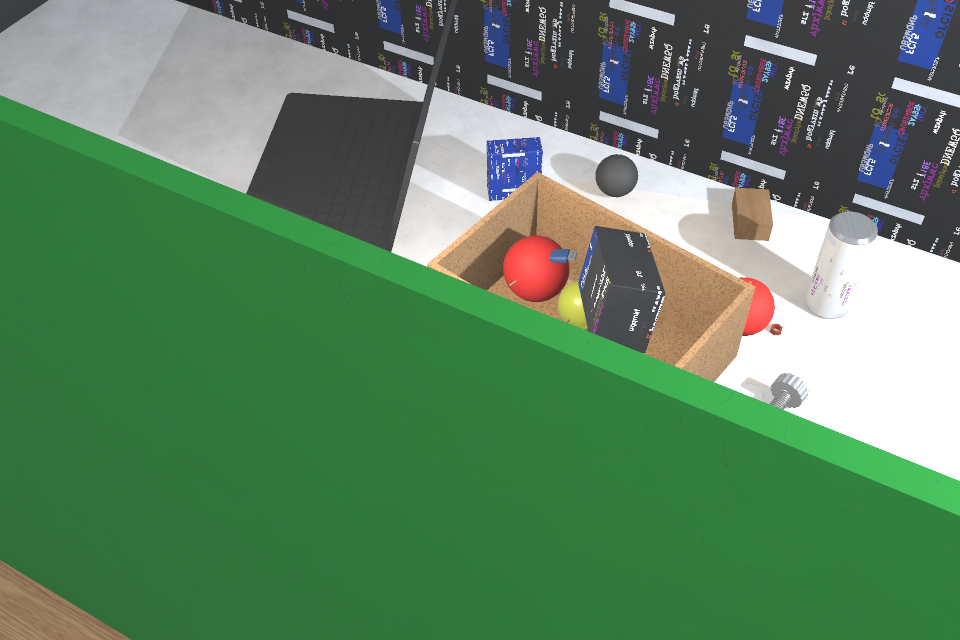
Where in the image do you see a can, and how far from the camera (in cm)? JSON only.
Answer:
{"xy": [840, 264], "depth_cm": 119.1}

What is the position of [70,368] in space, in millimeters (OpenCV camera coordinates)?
(-380, 45, 972)

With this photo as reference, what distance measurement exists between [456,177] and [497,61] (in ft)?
1.64

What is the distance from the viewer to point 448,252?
117.9cm

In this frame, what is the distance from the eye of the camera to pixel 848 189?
167.4cm

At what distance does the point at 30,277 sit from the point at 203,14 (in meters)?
0.96

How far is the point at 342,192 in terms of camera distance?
1.41m

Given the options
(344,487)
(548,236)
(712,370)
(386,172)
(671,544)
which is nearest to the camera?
(671,544)

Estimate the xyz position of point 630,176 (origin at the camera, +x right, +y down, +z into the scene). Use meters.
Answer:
(0.197, -0.188, 1.372)

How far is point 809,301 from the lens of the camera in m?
1.26

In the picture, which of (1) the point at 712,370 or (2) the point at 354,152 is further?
(2) the point at 354,152

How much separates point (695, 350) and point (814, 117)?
0.70 meters

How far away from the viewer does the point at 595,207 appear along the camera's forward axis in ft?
4.01

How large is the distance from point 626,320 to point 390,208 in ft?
1.39

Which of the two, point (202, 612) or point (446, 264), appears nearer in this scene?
point (446, 264)

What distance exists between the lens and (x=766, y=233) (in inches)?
52.84

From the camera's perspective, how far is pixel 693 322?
1231 millimetres

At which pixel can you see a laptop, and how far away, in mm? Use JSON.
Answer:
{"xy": [346, 158], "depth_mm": 1452}

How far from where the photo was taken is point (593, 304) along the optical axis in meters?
1.13
